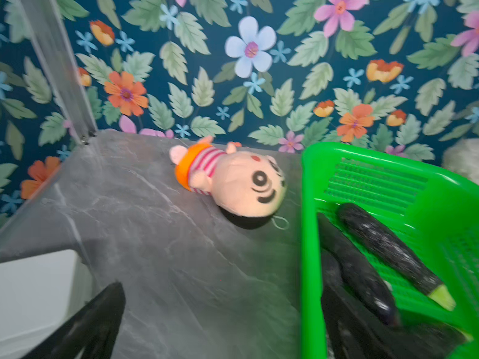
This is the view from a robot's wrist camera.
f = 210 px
Question: If the gripper visits the eggplant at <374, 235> and then comes home, is the outward part of the trip rightward as seen from the wrist camera?
Answer: yes

Question: If I push the eggplant from its left side, will it move away from the centre or toward the centre of the photo?
Answer: away from the centre

Question: Suppose the green perforated plastic basket at <466, 235> gets flicked horizontally so it crosses the whole picture before leaving. Does it go right or left?
Answer: left

Question: To lose sight of the green perforated plastic basket at <466, 235> as quickly as possible by panning, which way should the camera go, left or right?
Answer: left

